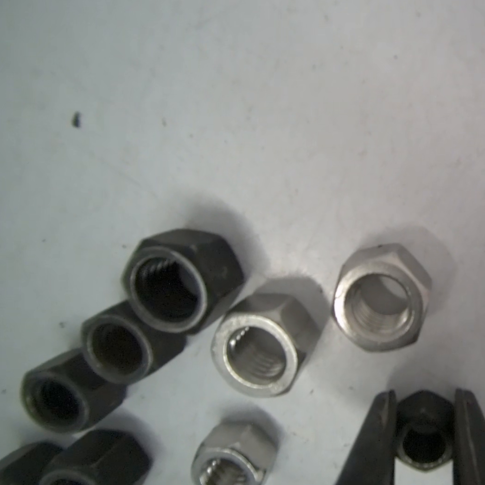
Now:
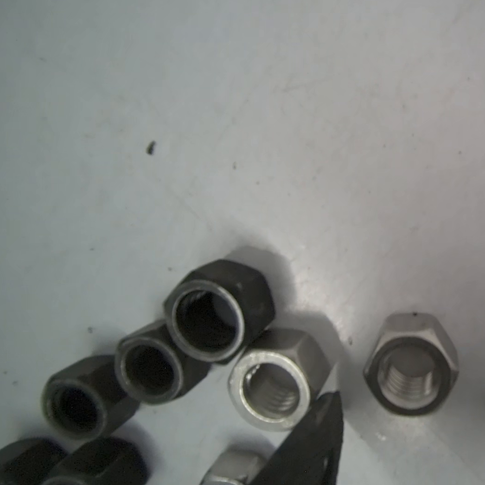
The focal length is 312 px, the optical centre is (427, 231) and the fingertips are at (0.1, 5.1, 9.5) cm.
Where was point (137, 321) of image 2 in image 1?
[102, 305]
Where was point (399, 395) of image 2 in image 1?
[372, 330]
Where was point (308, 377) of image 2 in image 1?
[294, 339]
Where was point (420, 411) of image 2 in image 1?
[395, 344]
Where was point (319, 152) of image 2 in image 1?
[247, 88]
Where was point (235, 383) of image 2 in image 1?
[218, 350]
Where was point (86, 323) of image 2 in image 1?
[56, 318]
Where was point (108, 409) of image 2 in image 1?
[87, 397]
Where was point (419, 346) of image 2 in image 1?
[389, 277]
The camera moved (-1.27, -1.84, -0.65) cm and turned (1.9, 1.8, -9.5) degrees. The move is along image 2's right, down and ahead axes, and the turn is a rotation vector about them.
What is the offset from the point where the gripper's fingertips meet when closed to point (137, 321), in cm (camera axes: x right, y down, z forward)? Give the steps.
In image 1: (102, 305)
Lens distortion: small
With the camera's turn undone = (102, 305) rotated by (-1.9, -1.8, 9.5) degrees = (70, 261)
Parallax in x = 70 - 137 = -67 px
Pixels from centre = 70 - 427 = -357 px
Depth = (focal length · move right - pixels from centre · move ahead) / parallax = (312 · (-1.27) - (-357) · (-0.65)) / (-67) = (-396.24 - 232.05) / (-67) = -628.29 / (-67) = 9.4 cm
Right of the camera ≈ -8.8 cm
Down from the camera ≈ 2.5 cm
Offset = (right, down, depth) - fingertips = (-8.8, 2.5, 9.4) - (0.1, 5.1, 9.5) = (-8.9, -2.6, -0.1) cm
If I closed now, would that point be between the fingertips? no
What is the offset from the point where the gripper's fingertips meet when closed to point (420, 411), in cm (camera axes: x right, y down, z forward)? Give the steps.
In image 1: (395, 344)
Lens distortion: small, but non-square pixels can throw off triangulation
Depth by eye ≈ 8.7 cm
Right of the camera ≈ -0.2 cm
Down from the camera ≈ 4.7 cm
Offset = (right, down, depth) - fingertips = (-0.2, 4.7, 8.7) - (0.1, 5.1, 9.5) = (-0.3, -0.4, -0.8) cm
If I closed now, would that point be between the fingertips? yes
